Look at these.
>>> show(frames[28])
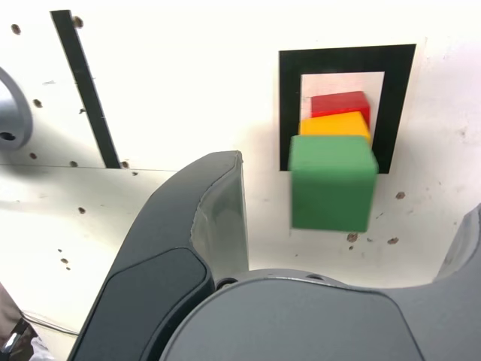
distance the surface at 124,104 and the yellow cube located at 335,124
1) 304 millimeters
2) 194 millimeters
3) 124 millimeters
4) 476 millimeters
2) 194 millimeters
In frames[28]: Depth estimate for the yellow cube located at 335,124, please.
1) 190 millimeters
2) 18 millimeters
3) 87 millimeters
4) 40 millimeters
1) 190 millimeters
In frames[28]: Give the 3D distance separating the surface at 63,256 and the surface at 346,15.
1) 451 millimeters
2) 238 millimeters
1) 451 millimeters
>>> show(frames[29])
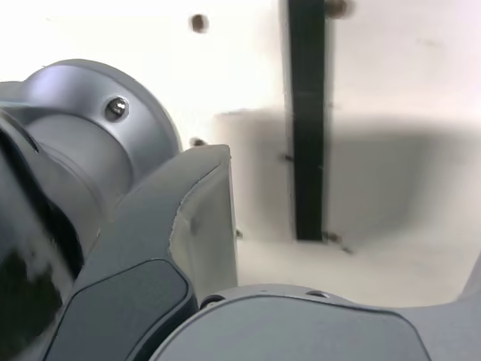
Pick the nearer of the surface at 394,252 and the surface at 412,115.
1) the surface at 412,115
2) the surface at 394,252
1) the surface at 412,115
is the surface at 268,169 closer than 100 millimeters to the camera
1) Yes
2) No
2) No
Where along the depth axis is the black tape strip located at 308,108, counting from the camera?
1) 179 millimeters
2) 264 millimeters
1) 179 millimeters
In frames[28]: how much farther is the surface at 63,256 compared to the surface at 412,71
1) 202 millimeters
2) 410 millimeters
1) 202 millimeters
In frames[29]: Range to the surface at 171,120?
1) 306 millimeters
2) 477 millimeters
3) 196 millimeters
3) 196 millimeters
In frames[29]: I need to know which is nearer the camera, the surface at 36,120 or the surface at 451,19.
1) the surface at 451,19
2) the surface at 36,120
1) the surface at 451,19
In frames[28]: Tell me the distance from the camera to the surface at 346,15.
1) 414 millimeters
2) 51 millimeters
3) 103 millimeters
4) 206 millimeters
4) 206 millimeters
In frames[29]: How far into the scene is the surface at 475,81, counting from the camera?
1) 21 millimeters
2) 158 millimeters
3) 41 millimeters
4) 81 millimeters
2) 158 millimeters
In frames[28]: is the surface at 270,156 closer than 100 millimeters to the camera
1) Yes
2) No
2) No
